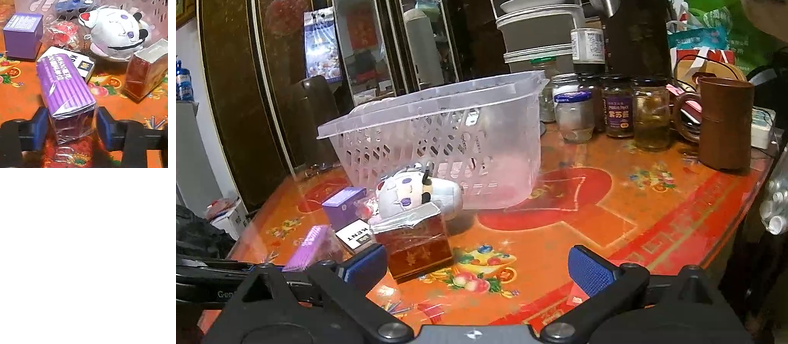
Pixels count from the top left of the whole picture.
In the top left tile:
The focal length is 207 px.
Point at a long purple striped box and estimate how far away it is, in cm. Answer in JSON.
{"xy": [67, 89], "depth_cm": 15.2}
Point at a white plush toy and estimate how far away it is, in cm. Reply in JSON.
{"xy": [118, 31], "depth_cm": 22.3}
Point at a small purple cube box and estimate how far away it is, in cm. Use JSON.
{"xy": [23, 35], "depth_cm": 23.0}
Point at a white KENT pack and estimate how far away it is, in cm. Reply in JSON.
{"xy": [84, 65], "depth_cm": 22.1}
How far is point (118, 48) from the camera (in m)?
0.22
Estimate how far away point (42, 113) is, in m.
0.13
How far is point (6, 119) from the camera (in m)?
0.18
